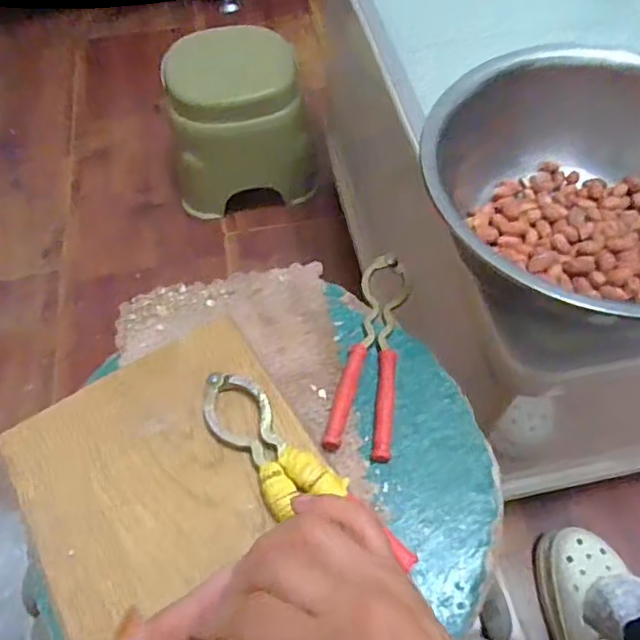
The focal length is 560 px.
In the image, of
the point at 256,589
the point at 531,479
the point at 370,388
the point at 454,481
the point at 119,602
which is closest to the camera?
the point at 256,589

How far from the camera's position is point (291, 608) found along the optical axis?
22.0 centimetres

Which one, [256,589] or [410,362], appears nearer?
[256,589]

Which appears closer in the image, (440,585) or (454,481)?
(440,585)

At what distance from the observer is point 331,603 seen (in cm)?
21.8

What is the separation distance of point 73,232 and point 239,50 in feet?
1.568

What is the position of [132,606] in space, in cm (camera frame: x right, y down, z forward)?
(-10.3, 15.7, 30.4)

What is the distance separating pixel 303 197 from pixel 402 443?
0.762 m

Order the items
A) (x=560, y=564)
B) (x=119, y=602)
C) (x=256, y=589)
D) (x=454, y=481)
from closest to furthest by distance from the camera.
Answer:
(x=256, y=589) < (x=119, y=602) < (x=454, y=481) < (x=560, y=564)

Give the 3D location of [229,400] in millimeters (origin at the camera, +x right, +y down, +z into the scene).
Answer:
(-58, 52, 360)

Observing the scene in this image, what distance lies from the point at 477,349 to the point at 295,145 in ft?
1.645

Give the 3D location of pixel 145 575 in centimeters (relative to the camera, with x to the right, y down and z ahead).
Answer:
(-9.8, 14.4, 31.2)

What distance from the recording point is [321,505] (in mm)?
263

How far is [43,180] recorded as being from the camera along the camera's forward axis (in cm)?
117.4

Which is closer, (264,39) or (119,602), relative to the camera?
(119,602)

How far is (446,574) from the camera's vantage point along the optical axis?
31.2cm

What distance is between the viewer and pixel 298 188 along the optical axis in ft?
3.414

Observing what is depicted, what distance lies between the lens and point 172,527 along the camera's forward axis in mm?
323

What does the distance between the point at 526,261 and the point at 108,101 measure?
1.294m

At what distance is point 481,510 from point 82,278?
0.897 m

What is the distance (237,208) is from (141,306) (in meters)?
0.657

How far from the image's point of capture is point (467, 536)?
1.059 feet

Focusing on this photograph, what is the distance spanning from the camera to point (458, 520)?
1.077ft
